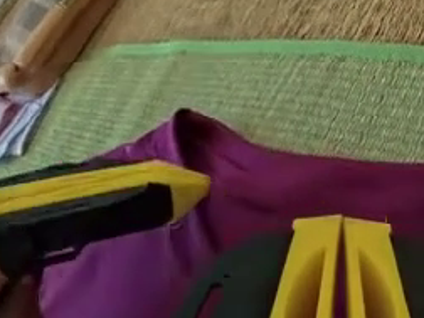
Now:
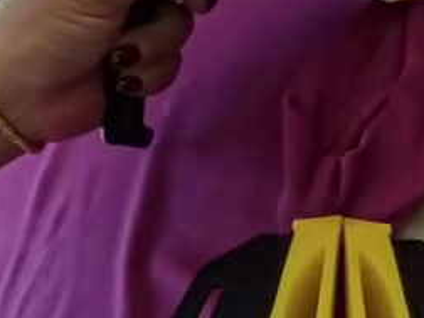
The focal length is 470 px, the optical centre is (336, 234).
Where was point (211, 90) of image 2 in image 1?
out of view
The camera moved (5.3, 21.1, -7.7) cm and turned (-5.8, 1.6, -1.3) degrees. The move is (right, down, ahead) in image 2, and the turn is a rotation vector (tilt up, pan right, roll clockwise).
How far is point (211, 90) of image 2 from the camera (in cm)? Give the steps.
Same point in image 1: out of view, so can't triangulate
Estimated depth ≈ 24.8 cm
